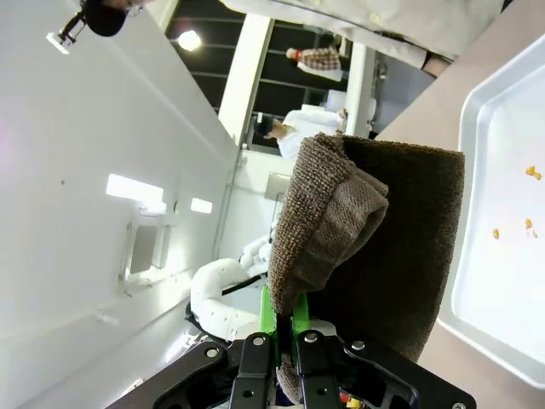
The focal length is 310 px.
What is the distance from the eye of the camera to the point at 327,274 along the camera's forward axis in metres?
0.114

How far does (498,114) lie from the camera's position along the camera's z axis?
0.346 meters

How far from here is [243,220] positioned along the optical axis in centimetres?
611.2

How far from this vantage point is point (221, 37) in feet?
18.687

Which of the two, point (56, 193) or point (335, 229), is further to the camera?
point (56, 193)

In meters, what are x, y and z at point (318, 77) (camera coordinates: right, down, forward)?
(0.973, -2.854, 6.204)

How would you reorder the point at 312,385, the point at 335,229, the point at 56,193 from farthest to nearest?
the point at 56,193
the point at 335,229
the point at 312,385

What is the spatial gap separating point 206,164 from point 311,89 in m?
3.084

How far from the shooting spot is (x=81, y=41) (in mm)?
1618

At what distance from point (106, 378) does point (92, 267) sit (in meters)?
1.221

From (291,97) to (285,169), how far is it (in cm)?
164.9

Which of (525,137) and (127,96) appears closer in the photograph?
(525,137)

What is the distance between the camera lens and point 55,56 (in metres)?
1.444

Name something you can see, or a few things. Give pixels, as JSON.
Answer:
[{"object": "brown cloth", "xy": [375, 247]}]

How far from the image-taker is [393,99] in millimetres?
3826

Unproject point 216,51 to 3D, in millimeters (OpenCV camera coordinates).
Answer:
(-1143, -3259, 5751)

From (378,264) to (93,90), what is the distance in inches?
95.88

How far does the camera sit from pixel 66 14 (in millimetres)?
1384
